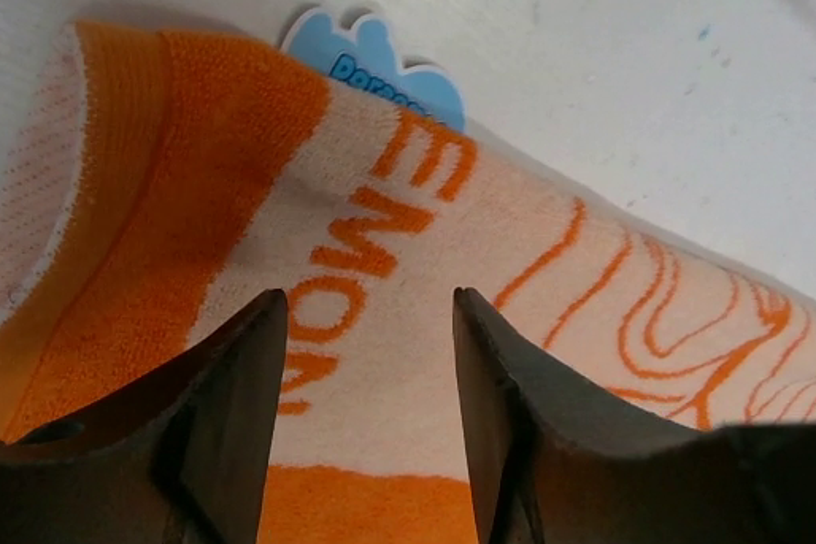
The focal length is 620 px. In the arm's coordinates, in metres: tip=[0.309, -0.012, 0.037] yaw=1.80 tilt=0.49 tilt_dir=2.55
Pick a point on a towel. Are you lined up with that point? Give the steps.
Towel: at (192, 172)
Where the gripper would land: (337, 233)
Offset right in the image ~ -0.035 m
Offset up in the image ~ 0.028 m
Image right, in the arm's axes = (cos(yaw), sin(yaw)) = (cos(1.80), sin(1.80)) = (-0.227, 0.974)
Image up, in the arm's axes = (-sin(yaw), cos(yaw)) = (-0.974, -0.227)
Move = offset right * image right + offset up * image up = -0.035 * (-0.227, 0.974) + 0.028 * (-0.974, -0.227) = (-0.019, -0.040) m
Target = tip + move = (0.309, -0.012) + (-0.019, -0.040) = (0.290, -0.052) m
Distance to move = sqrt((-0.019)**2 + (-0.040)**2) = 0.044 m
Lined up (within 0.02 m)? 0.044 >= 0.02, so no
